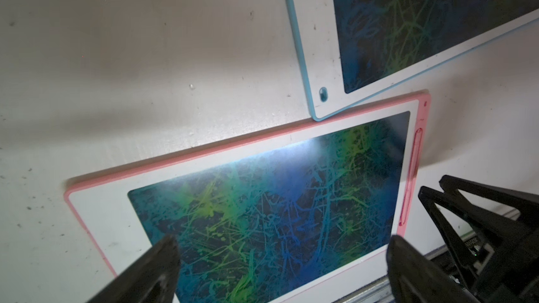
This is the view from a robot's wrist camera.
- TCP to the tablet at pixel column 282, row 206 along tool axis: 75 mm.
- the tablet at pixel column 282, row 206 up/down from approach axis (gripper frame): 57 mm down.
